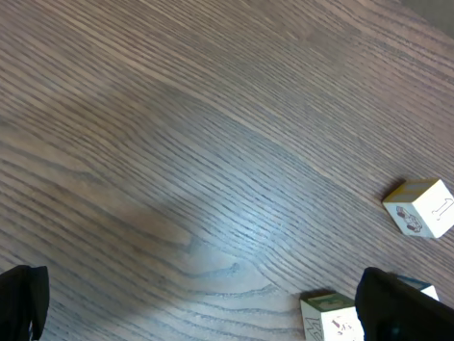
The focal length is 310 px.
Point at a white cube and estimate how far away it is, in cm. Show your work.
Pixel: (421, 205)
Edges: (405, 182), (442, 235)
Span in pixels = √((442 - 405)² + (235 - 182)²) = 65 px
Actual span ≈ 4.4 cm
Depth = focal length × actual span / span in pixels = 310 × 4.4 / 65 = 21.0 cm
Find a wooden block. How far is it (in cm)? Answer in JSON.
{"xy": [334, 327], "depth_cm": 19.6}
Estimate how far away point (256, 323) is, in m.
0.219
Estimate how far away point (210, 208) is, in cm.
22.2
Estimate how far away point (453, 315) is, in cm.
6.5
